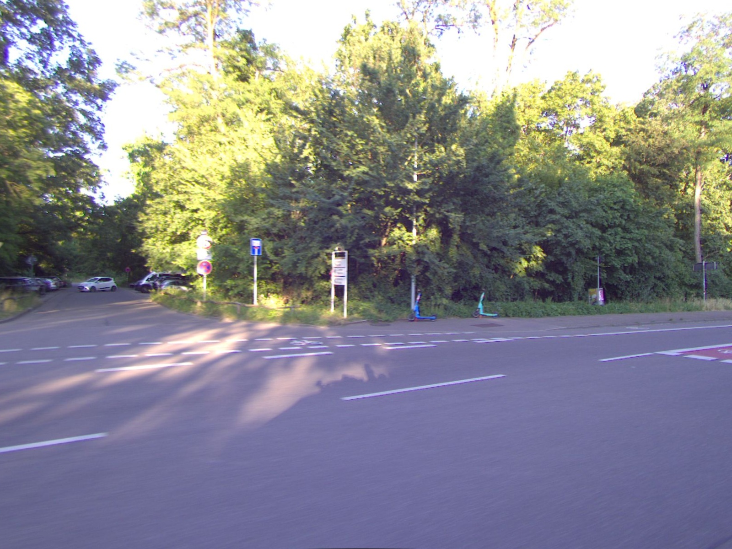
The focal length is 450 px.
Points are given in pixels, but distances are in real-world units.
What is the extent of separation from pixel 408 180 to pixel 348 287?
16.5 feet

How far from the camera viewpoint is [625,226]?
86.2 feet

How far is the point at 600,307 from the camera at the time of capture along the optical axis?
24292mm

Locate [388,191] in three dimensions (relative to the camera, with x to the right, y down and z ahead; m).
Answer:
(0.86, -3.12, 17.69)

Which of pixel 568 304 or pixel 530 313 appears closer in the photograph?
pixel 530 313

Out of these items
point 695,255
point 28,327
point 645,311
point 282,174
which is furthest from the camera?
point 695,255

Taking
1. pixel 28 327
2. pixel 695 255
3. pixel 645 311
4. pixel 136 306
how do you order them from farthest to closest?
1. pixel 695 255
2. pixel 645 311
3. pixel 136 306
4. pixel 28 327

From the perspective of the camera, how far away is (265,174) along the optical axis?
19103 millimetres

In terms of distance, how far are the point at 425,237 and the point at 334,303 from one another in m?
4.86

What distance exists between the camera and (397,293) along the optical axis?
19.1 m

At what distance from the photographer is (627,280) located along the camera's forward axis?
1107 inches

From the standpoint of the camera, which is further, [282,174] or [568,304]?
[568,304]

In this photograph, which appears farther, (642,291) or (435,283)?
(642,291)

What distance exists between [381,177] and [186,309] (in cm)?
1028

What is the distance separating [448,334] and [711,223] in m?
35.3

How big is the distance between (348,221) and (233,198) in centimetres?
824

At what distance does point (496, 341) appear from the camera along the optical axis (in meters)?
11.6

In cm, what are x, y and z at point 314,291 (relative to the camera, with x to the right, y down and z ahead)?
(-219, 67, 1890)

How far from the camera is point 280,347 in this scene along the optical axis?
10073 mm

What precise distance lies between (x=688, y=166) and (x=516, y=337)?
97.9 feet

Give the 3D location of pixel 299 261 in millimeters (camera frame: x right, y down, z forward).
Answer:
(-2598, -468, 17601)

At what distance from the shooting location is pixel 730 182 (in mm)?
41875

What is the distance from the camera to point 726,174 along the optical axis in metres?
41.1
